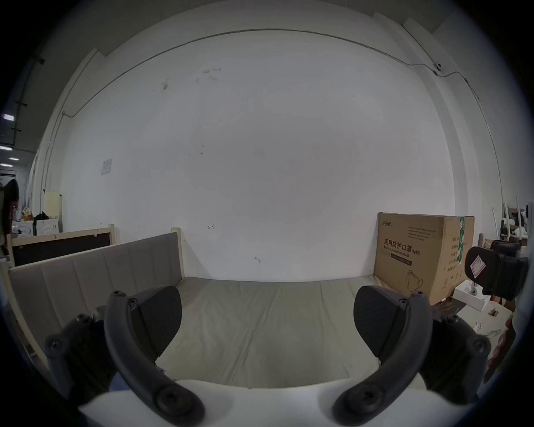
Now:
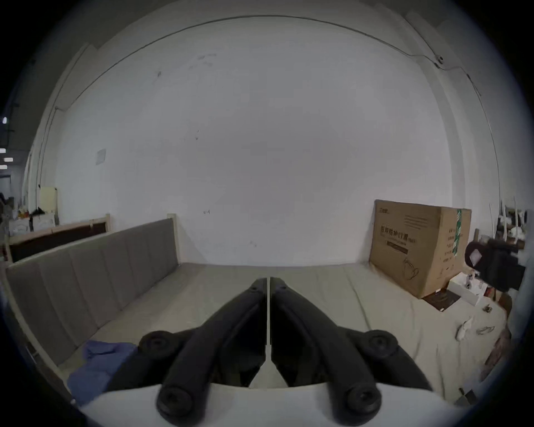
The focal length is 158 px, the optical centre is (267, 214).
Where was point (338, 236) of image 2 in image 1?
[342, 251]
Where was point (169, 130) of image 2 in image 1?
[174, 145]
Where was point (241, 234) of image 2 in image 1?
[245, 250]
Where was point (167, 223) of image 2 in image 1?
[171, 237]
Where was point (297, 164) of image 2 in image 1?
[300, 180]
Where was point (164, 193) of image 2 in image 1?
[168, 207]
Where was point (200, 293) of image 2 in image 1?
[203, 308]
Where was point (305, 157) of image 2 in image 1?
[308, 173]
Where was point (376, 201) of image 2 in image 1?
[379, 214]
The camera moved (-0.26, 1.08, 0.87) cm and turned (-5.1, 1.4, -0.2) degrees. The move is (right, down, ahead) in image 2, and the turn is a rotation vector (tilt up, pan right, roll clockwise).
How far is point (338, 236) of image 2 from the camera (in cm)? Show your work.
In image 1: (342, 251)
Lens distortion: too large to triangulate
Depth ≈ 108.2 cm
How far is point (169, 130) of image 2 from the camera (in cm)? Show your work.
In image 1: (174, 145)
Lens distortion: too large to triangulate
Depth ≈ 98.2 cm
